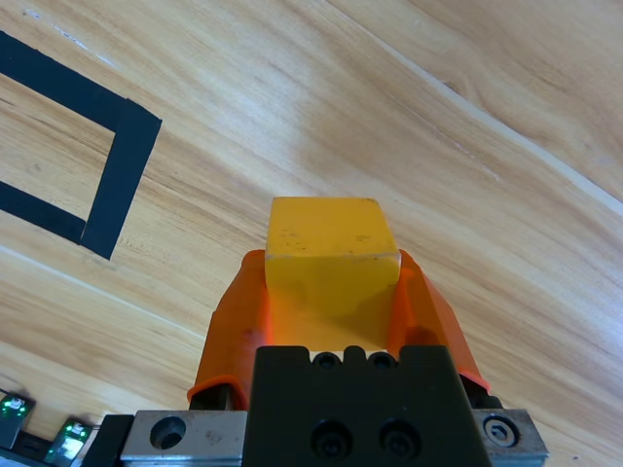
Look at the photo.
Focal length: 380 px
Give me the depth of the tape near 122,175. Answer in a sentence. -> The tape near 122,175 sits about 21.3 centimeters away.
please estimate depth for the yellow cube near 331,244
Tell me briefly. -> 11.8 centimeters.
Could you estimate how far point 178,107 is from the camera? Answer in a sentence. -> It's about 19.3 centimeters away.
Point 99,276 and point 33,354: which one is nearer to the camera? Answer in a sentence. -> Pretty sure it's point 99,276.
